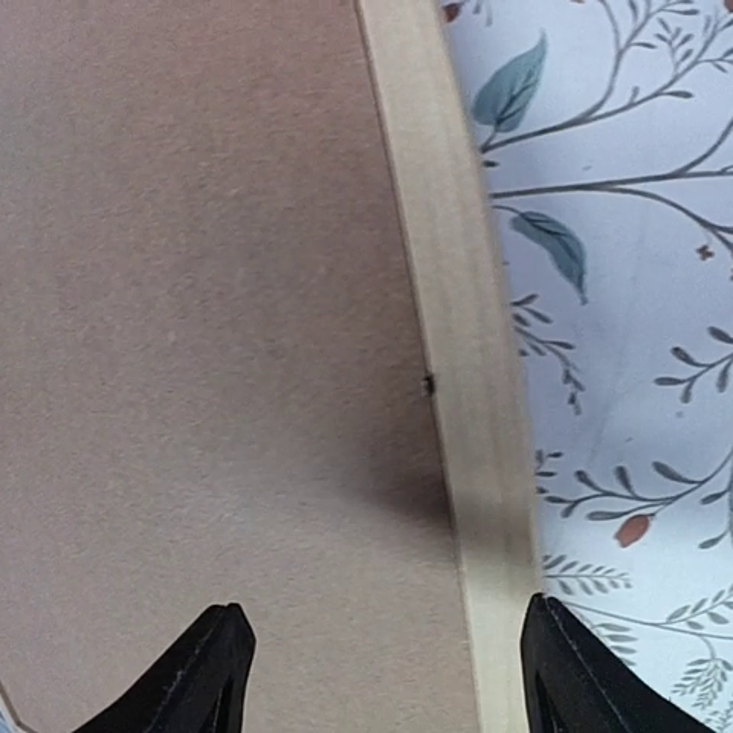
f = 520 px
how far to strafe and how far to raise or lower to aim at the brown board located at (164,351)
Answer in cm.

Left: 6.6 centimetres; up: 2.6 centimetres.

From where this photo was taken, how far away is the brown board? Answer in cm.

15.1 centimetres.

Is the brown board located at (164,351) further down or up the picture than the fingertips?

Up.

